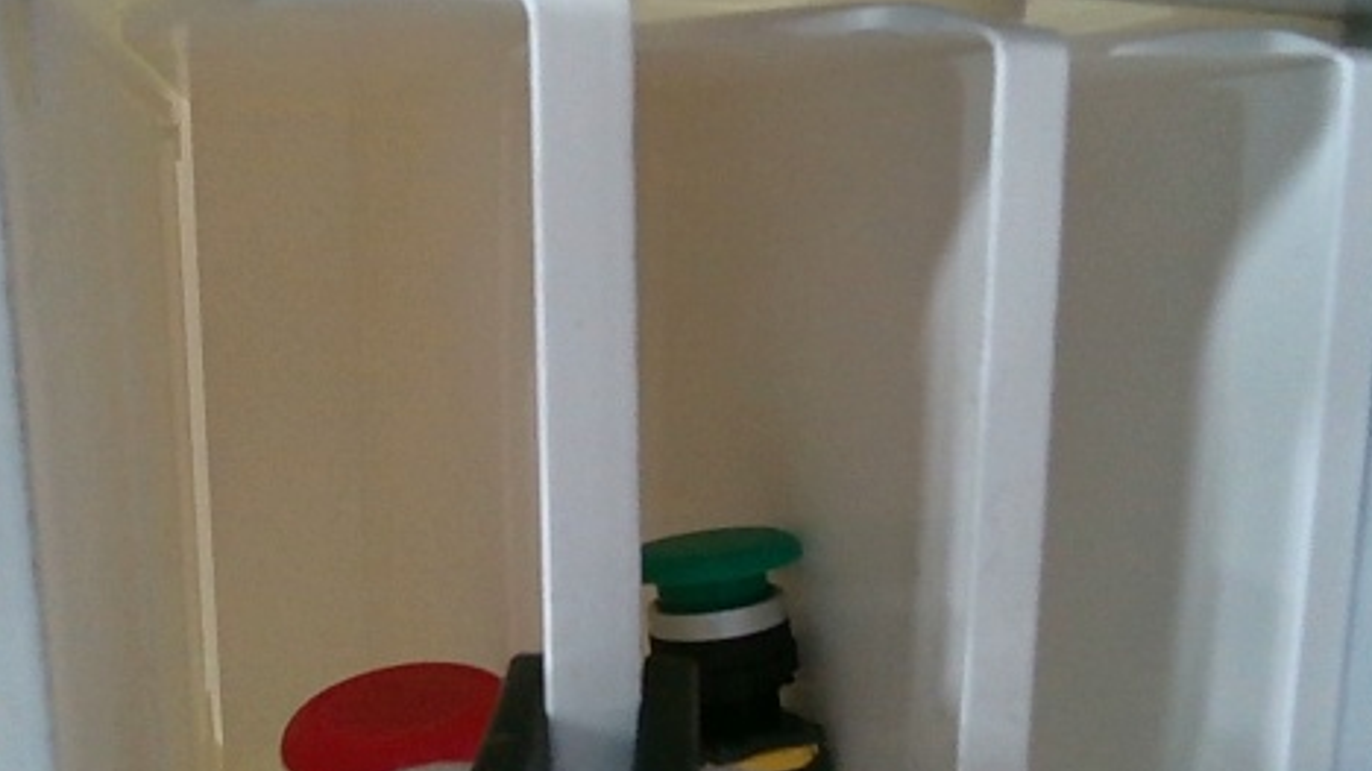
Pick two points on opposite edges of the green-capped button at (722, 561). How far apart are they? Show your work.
Actual size ≈ 1.6 cm
Endpoints: (717, 528), (729, 607)
Apparent size = √((729 - 717)² + (607 - 528)²) = 80 px
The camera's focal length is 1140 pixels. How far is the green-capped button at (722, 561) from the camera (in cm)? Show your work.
Distance from the camera = focal length × actual size / apparent size = 1140 × 1.6 / 80 = 22.8 cm
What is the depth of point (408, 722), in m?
0.204
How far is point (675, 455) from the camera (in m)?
0.273
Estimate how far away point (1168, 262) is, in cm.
21.4
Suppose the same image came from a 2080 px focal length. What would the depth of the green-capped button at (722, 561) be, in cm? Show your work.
Distance from the camera = focal length × actual size / apparent size = 2080 × 1.6 / 80 = 41.6 cm
